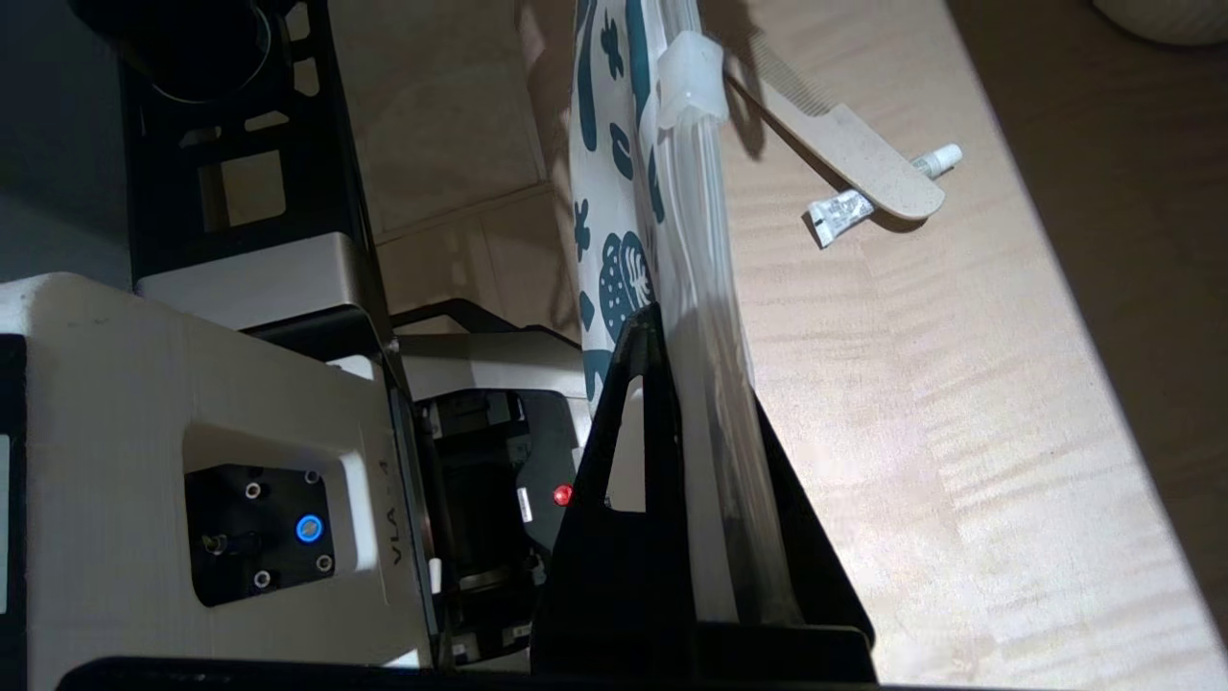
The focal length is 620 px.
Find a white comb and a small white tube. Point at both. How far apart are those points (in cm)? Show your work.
White comb: pixel (816, 118), depth ≈ 27.4 cm
Small white tube: pixel (838, 212), depth ≈ 26.6 cm
Offset across the image ≈ 4.4 cm
Depth offset = 27.4 - 26.6 = 0.8 cm
Straight-line distance = √(offset across the image² + depth offset²) = √(4.4² + 0.8²) = 4.5 cm
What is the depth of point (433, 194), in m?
1.12
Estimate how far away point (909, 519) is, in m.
0.24
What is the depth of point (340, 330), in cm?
38.9
